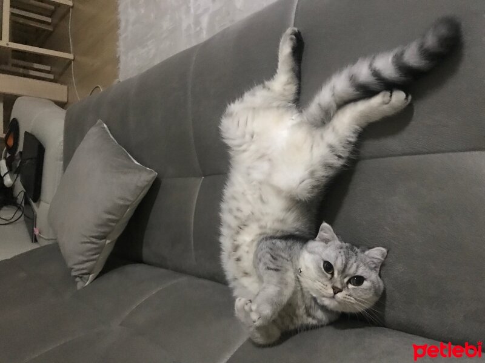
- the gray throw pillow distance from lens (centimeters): 135.9
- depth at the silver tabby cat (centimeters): 105.6
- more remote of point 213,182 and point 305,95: point 213,182
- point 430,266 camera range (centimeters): 92.0
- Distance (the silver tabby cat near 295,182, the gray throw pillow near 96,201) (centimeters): 55.2
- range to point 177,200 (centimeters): 137.4
